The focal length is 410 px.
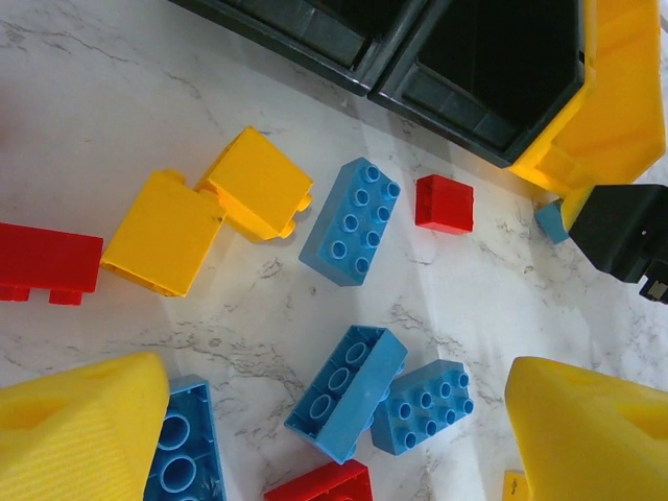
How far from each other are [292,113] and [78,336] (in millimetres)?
149

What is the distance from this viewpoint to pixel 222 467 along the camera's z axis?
0.18 meters

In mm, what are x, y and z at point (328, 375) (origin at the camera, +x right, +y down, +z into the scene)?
(-2, 66, 214)

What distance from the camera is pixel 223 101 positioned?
7.96 inches

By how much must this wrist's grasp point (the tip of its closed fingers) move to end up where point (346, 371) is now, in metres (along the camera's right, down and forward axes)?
(0.006, 0.031, 0.109)

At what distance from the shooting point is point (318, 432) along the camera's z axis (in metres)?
0.19

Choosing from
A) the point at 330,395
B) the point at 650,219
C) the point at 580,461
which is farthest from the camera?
the point at 650,219

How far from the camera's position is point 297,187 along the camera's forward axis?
18.4cm

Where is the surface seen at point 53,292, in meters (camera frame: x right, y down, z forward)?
(-0.093, 0.015, 0.135)

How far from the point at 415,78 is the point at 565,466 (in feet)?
0.65

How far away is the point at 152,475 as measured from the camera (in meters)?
0.15

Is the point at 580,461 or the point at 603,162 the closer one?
the point at 580,461

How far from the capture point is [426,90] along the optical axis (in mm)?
227

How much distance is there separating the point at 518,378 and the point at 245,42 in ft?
0.67

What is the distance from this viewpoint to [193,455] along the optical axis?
0.16 meters

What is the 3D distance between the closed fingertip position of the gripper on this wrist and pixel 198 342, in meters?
0.11

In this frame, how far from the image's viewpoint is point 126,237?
144 mm

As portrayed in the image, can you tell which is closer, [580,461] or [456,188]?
[580,461]

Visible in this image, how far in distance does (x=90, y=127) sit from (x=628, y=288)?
49.5cm

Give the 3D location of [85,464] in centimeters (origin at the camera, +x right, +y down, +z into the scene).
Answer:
(-4.1, 3.6, 6.7)

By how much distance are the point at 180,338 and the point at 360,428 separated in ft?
0.30

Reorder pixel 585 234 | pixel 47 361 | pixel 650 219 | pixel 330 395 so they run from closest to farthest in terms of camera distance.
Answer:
pixel 47 361 → pixel 330 395 → pixel 650 219 → pixel 585 234

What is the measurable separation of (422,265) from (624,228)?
4.91 inches

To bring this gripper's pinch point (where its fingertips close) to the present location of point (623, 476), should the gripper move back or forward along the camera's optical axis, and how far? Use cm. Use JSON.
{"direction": "back", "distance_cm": 3.7}

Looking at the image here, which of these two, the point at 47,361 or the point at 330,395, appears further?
the point at 330,395

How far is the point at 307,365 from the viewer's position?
21.2cm

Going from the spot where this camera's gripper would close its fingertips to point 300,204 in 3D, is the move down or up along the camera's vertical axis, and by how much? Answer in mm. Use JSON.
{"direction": "up", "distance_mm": 50}
